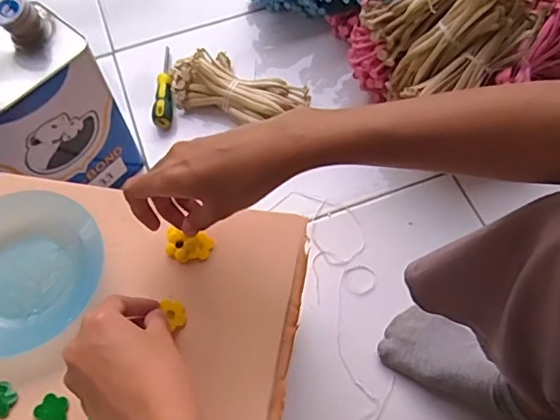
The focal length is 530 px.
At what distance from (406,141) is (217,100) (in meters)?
0.489

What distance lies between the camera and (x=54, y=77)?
1.788ft

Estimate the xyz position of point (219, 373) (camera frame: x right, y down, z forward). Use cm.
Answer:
(-4.5, 12.2, 40.2)

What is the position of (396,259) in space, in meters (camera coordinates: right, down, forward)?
(0.146, 0.061, 0.669)

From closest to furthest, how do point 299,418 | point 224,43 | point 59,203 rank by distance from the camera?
point 59,203, point 299,418, point 224,43

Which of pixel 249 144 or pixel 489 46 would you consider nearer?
pixel 249 144

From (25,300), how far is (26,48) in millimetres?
281

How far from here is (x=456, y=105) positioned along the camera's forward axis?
0.319m

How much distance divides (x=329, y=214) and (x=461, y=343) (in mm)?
227

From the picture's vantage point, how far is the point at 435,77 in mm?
663

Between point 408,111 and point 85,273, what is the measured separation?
10.51 inches

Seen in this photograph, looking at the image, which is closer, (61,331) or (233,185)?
(233,185)

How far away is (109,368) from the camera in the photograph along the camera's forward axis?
0.999 feet

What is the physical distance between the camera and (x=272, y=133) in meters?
0.331

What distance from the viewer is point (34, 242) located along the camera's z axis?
1.415ft

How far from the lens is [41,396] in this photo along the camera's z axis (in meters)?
0.382

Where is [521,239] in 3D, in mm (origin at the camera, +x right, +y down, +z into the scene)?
(168, 20, 368)

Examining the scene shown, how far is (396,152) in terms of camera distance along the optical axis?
0.325 m

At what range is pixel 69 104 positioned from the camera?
0.575 m

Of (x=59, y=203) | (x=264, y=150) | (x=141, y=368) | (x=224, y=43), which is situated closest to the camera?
(x=141, y=368)

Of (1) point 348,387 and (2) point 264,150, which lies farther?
(1) point 348,387

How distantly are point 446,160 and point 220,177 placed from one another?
14.2cm

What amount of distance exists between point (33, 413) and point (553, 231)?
0.362m
